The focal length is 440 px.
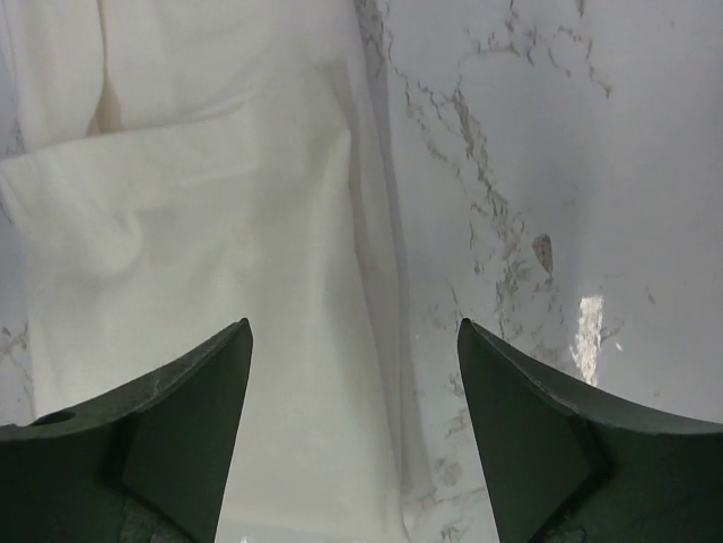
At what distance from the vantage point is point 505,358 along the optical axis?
0.108 metres

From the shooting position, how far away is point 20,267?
282 mm

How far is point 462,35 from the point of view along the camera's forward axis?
17.5 cm

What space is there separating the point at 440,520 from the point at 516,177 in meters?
0.157

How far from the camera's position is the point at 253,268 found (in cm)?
22.1

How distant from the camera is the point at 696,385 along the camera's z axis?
0.161 meters

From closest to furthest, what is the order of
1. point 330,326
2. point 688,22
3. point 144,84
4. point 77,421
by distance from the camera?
point 77,421, point 688,22, point 330,326, point 144,84

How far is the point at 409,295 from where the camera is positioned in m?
0.195

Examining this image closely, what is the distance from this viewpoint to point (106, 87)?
241mm

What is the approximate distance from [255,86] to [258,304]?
10.6cm

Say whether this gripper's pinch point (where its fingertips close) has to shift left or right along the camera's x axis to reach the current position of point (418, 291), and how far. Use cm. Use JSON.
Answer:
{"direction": "right", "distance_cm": 2.8}

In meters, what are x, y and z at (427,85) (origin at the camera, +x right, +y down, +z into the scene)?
(0.028, -0.077, 0.182)

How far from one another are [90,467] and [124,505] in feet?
0.043

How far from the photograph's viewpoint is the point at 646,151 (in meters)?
0.158

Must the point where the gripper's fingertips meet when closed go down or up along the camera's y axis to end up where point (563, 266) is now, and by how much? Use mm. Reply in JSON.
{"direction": "up", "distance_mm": 23}

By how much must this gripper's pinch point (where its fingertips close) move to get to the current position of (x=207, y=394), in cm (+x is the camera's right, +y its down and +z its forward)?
(-3.5, 0.9, -4.2)

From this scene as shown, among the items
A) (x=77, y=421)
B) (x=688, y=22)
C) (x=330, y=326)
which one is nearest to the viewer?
(x=77, y=421)

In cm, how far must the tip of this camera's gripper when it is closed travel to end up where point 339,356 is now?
6.5

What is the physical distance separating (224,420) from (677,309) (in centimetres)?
16.1

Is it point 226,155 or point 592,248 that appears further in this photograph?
point 226,155

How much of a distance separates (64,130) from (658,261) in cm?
30.6

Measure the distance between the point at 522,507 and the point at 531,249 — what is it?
0.350 ft

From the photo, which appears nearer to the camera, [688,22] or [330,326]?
[688,22]

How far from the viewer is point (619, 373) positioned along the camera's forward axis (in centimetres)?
17.0

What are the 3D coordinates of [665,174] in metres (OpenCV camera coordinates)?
(0.110, -0.035, 0.157)

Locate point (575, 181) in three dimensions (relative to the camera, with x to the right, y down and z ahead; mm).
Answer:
(82, -35, 167)

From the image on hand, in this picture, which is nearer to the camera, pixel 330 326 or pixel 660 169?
pixel 660 169
